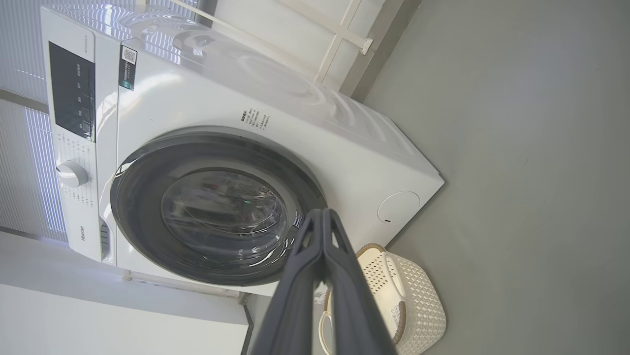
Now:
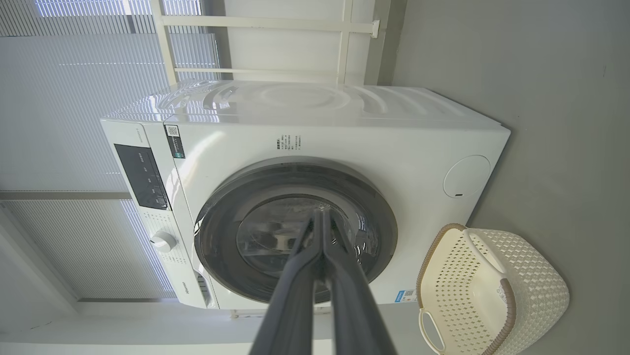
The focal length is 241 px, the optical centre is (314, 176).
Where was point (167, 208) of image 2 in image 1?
[90, 137]
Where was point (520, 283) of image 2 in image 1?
[413, 308]
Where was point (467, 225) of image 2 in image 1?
[386, 248]
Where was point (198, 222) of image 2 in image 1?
[124, 164]
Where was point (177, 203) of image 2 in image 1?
[103, 136]
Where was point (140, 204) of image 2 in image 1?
[56, 122]
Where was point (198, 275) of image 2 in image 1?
[102, 223]
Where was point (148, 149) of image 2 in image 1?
[92, 64]
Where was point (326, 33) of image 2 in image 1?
[322, 29]
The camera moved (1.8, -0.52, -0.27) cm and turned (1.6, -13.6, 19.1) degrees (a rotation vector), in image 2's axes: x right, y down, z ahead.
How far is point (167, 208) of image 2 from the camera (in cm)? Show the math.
Match in image 1: (90, 137)
Lens distortion: too large to triangulate
Estimated depth: about 51.1 cm
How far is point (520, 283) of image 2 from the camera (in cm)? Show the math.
Match in image 1: (413, 308)
Lens distortion: too large to triangulate
Estimated depth: about 34.4 cm
